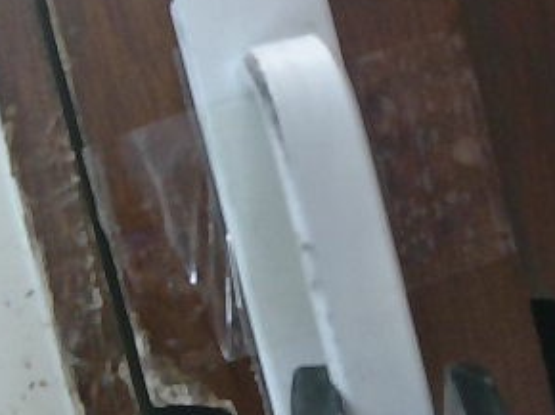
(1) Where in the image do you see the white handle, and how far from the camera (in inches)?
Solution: (305, 188), 5.7 inches
